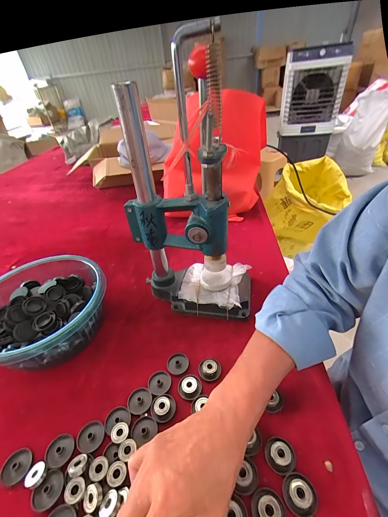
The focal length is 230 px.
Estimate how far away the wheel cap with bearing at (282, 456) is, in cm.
26.8
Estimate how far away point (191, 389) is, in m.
0.327
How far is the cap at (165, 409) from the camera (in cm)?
31.3
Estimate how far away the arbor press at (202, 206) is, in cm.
36.4
